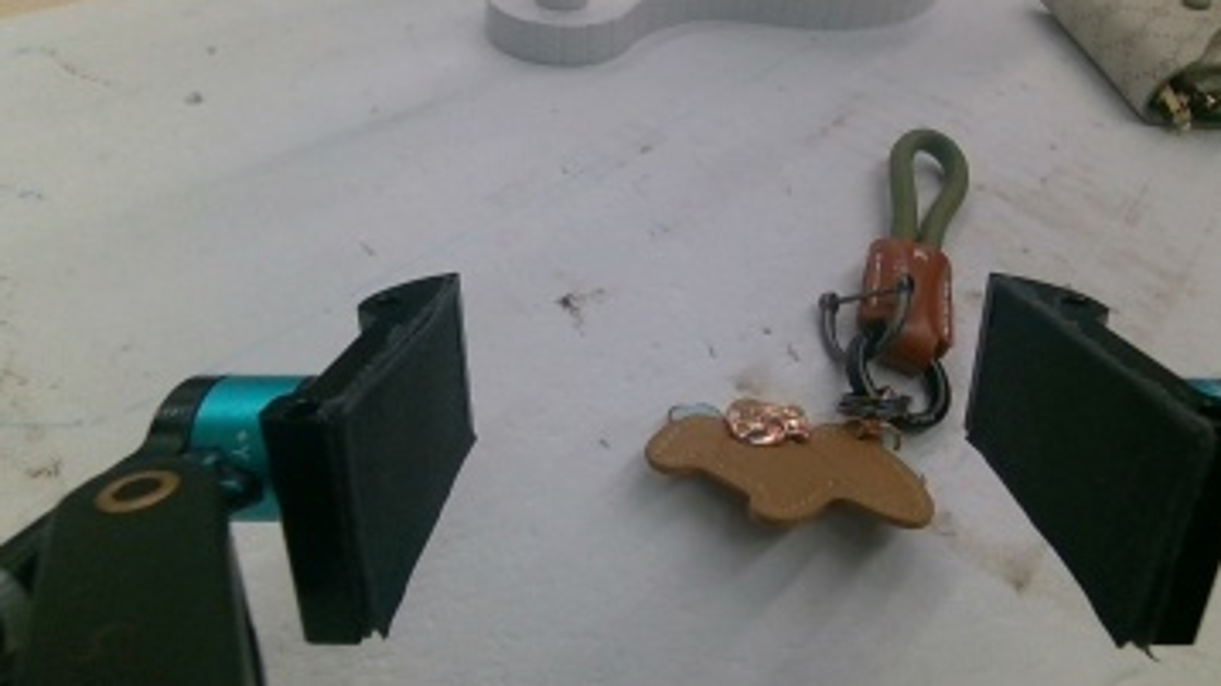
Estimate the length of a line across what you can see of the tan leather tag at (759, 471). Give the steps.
Physical size: about 5.4 cm
Opposite edges: (652, 465), (917, 480)
Apparent size = sqrt((917 - 652)^2 + (480 - 465)^2) = 265 px
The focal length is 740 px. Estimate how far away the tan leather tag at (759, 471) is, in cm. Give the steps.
Distance from the camera = focal length * physical size / apparent size = 740 * 5.4 / 265 = 15.1 cm
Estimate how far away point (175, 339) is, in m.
0.172
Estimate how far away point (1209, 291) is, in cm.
22.0
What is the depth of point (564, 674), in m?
0.129
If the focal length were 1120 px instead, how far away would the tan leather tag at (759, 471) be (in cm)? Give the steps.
Distance from the camera = focal length * physical size / apparent size = 1120 * 5.4 / 265 = 22.8 cm
